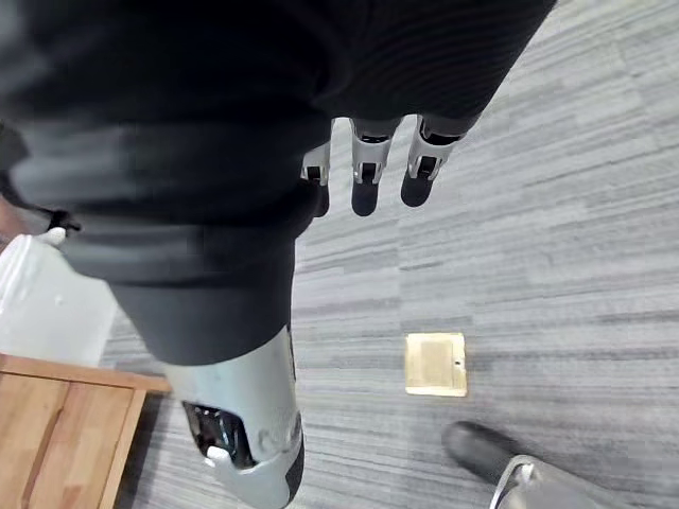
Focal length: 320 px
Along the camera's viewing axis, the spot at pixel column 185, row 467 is 85 centimetres out.
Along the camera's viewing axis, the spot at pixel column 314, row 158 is 13 centimetres out.
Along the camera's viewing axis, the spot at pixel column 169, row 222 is 5 centimetres out.
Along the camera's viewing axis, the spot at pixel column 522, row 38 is 7 centimetres out.
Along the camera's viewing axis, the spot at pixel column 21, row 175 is 5 centimetres out.
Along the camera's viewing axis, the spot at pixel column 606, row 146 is 58 centimetres out.
